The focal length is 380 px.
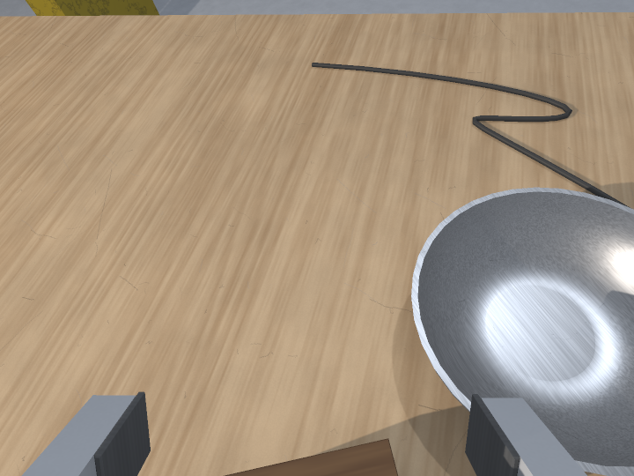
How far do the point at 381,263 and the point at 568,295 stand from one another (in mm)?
102

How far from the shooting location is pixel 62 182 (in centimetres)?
33.1

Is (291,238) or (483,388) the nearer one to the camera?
(483,388)

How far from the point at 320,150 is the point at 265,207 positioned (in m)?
0.066

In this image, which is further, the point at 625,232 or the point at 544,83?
the point at 544,83

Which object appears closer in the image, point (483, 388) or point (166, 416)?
point (483, 388)

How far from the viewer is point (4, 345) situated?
0.251m

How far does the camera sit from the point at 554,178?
10.06 inches

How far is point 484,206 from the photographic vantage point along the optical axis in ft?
0.688

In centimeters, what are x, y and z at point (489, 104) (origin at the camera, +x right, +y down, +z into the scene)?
(13.5, -10.5, 30.3)

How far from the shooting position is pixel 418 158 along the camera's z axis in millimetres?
284

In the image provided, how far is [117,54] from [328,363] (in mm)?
429

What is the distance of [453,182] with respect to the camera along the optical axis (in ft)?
0.874

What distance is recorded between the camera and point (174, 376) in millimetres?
222

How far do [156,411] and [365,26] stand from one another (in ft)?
1.256

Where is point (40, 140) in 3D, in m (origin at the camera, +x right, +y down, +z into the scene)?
(-0.266, -0.094, 0.370)

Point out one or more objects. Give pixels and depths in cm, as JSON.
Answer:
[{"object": "bowl", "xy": [538, 314], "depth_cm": 20.5}]

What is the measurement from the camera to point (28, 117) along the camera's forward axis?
1.298 ft
